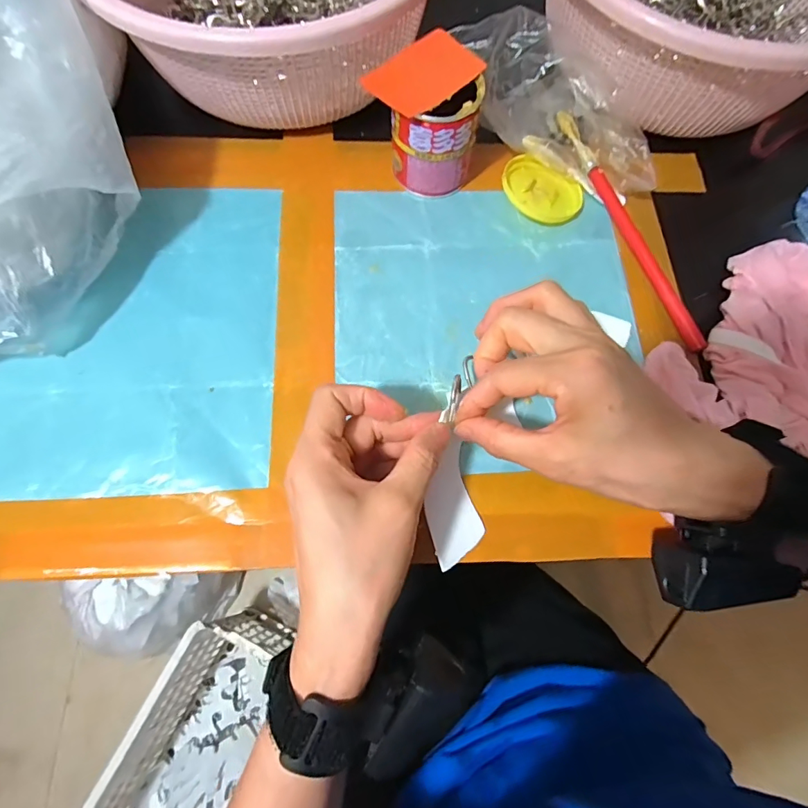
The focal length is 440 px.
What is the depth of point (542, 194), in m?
0.351
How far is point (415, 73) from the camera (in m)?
0.301
